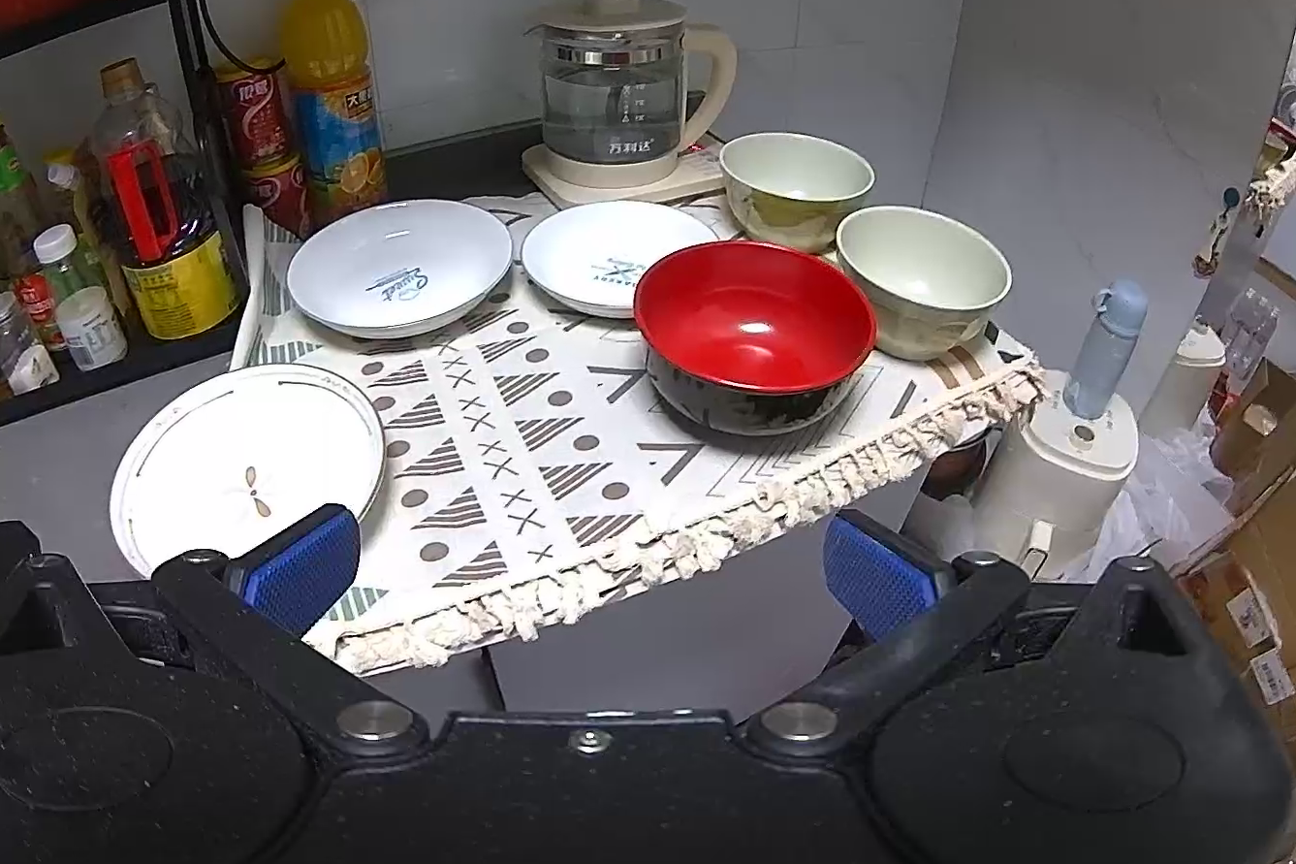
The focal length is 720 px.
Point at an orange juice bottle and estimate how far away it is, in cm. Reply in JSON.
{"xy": [325, 42], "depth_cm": 56.8}
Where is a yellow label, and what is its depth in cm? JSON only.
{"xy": [184, 296], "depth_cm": 51.0}
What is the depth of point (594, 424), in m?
0.485
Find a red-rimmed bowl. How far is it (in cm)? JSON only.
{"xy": [761, 335], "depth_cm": 52.2}
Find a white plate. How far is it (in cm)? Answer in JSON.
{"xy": [255, 449], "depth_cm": 45.8}
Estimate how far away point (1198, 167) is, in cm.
71.1
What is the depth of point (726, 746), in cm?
5.4
